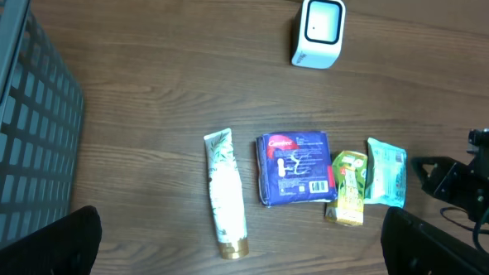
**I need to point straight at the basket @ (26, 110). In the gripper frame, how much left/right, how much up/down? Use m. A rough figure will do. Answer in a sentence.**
It's 0.22 m to the left and 0.04 m down in the gripper's frame.

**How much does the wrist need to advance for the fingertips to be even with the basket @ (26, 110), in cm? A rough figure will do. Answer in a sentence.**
The approach depth from the fingertips to the basket @ (26, 110) is about 19 cm.

